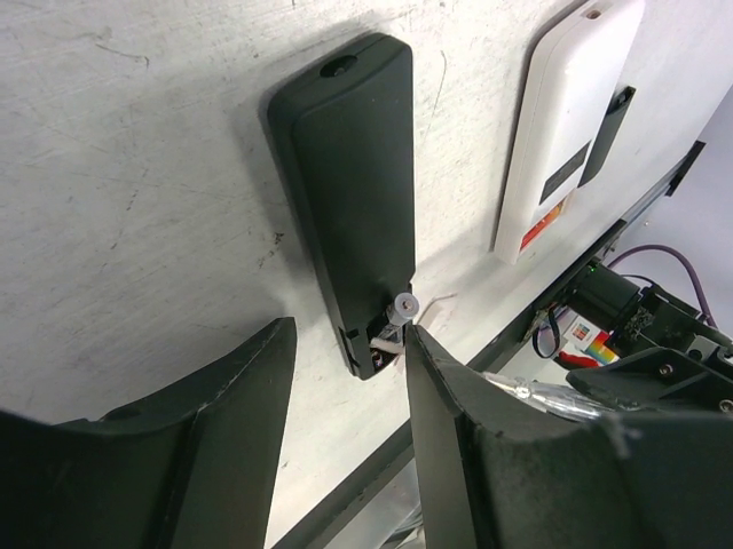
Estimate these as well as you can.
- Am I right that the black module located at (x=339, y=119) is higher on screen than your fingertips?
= yes
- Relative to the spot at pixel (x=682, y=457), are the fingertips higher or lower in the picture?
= higher
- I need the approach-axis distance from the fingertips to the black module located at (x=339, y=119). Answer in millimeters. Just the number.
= 8
